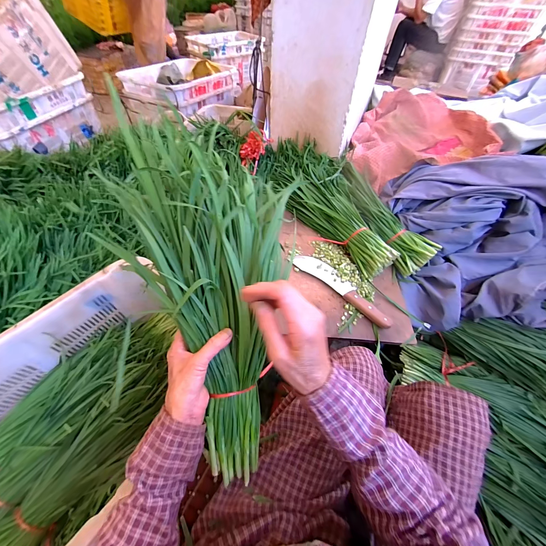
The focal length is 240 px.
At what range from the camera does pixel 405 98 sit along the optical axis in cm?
104.8

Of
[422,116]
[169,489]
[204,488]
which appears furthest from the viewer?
[422,116]

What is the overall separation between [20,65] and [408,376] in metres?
2.029

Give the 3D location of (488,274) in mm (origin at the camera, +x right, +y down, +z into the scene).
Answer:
(552, 4, 615)

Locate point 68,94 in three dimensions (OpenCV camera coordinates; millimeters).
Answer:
(-1133, -992, 1330)

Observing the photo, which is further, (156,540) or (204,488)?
(204,488)

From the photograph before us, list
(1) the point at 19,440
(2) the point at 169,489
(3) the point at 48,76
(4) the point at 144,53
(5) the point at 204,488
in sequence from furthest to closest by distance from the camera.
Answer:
(4) the point at 144,53
(3) the point at 48,76
(1) the point at 19,440
(5) the point at 204,488
(2) the point at 169,489

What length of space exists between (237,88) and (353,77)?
1391 mm

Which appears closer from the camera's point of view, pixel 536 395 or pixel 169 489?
pixel 169 489

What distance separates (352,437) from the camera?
0.250m

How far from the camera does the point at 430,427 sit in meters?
0.389

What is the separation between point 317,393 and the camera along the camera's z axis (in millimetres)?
250

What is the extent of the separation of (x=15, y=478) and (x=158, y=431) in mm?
545

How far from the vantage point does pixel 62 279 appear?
0.679 metres

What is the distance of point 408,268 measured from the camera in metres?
0.632

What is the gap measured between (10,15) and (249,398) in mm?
1852

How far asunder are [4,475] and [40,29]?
180.6 centimetres

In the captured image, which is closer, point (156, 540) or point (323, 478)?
point (156, 540)

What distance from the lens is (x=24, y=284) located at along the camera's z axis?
0.636 m

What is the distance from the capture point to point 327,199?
27.49 inches

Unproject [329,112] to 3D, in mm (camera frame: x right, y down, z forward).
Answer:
(176, -499, 745)

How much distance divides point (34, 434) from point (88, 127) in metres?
1.648

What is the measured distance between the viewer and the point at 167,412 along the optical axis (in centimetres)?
28.6
